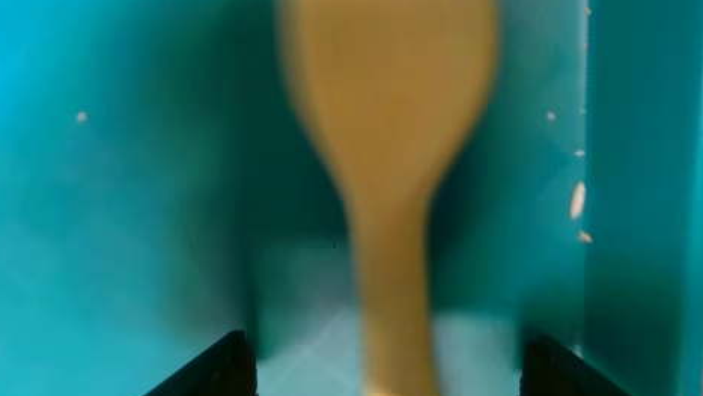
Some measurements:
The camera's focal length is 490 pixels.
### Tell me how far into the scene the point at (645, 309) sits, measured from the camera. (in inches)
Somewhere near 3.3 in.

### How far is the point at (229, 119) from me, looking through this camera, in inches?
Estimated at 3.5 in.

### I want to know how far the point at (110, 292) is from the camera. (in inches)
Its depth is about 4.1 in.

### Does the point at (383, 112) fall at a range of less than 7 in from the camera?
Yes

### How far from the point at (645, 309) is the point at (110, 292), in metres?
Approximately 0.103 m.

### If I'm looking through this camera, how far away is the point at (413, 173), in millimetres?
About 82 mm from the camera.

